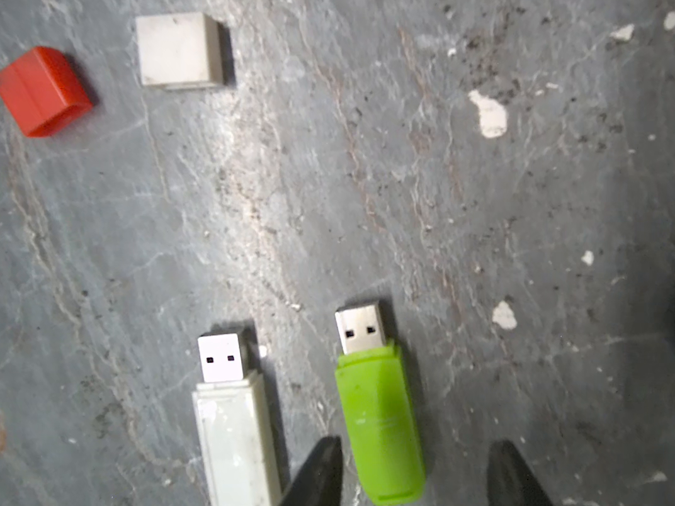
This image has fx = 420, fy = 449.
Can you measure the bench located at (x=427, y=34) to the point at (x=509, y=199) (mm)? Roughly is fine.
About 46 mm.
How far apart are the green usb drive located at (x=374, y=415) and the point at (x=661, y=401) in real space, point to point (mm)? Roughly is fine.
My estimate is 83 mm.
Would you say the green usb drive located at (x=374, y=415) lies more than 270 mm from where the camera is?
No
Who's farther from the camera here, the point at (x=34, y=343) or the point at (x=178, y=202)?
The more distant is the point at (x=34, y=343).
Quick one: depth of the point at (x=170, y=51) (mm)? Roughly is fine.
Depth: 114 mm.
